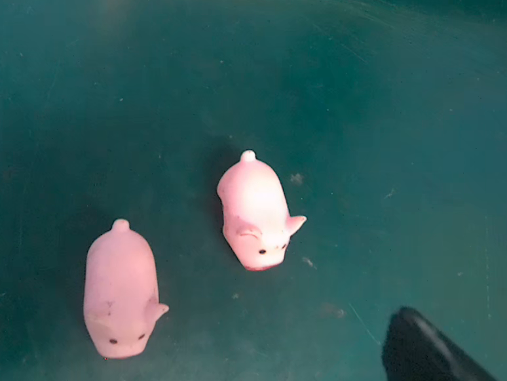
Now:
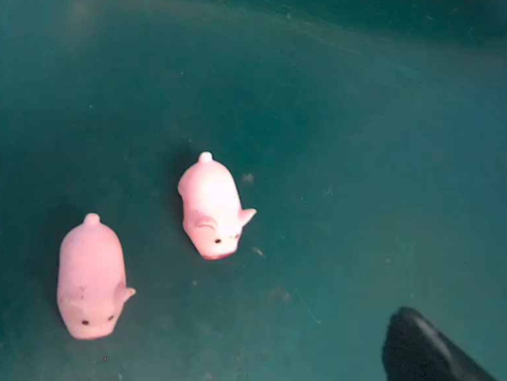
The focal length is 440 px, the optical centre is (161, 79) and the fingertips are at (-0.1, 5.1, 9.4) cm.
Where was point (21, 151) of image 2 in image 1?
[46, 149]
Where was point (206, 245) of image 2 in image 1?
[249, 255]
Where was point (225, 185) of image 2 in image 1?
[270, 188]
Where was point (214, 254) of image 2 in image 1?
[258, 266]
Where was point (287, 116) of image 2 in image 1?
[341, 109]
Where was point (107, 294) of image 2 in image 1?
[137, 310]
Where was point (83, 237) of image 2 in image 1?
[111, 246]
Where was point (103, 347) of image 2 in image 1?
[133, 366]
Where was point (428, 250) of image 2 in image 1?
[506, 262]
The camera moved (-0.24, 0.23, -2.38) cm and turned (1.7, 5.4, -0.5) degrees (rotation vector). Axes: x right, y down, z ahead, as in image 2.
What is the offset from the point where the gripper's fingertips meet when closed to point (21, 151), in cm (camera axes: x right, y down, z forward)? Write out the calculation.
Match in image 1: (46, 149)
Lens distortion: small
Corrected for the turn = (46, 149) rotated by (-1.7, -5.4, 0.5) degrees = (-1, 164)
Disparity in x = -1 - 21 = -22 px
Pixels from centre = -1 - 161 = -162 px
Depth = (focal length · move right - pixels from centre · move ahead) / disparity = (440 · (-0.24) - (-162) · (-2.38)) / (-22) = (-105.6 - 385.56) / (-22) = -491.16 / (-22) = 22.3 cm
Right of the camera ≈ -7.1 cm
Down from the camera ≈ 3.4 cm
From the fingertips = (right, down, depth) - fingertips = (-7.1, 3.4, 22.3) - (-0.1, 5.1, 9.4) = (-7.0, -1.7, 12.9) cm
If I closed now, would that point be between the fingertips? no
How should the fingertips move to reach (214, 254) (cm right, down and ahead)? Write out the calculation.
Match in image 1: (258, 266)
Lens distortion: small
Corrected for the turn = (258, 266) rotated by (-1.7, -5.4, 0.5) degrees = (215, 279)
Disparity in y = 279 - 254 = 25 px
Pixels from centre = 279 - 79 = 200 px
Depth = (focal length · move down - pixels from centre · move ahead) / disparity = (440 · 0.23 - 200 · (-2.38)) / 25 = (101.2 - (-476)) / 25 = 577.2 / 25 = 23.1 cm
Right of the camera ≈ 2.8 cm
Down from the camera ≈ 8.5 cm
From the fingertips = (right, down, depth) - fingertips = (2.8, 8.5, 23.1) - (-0.1, 5.1, 9.4) = (2.9, 3.4, 13.7) cm
If I closed now, would that point be between the fingertips? no
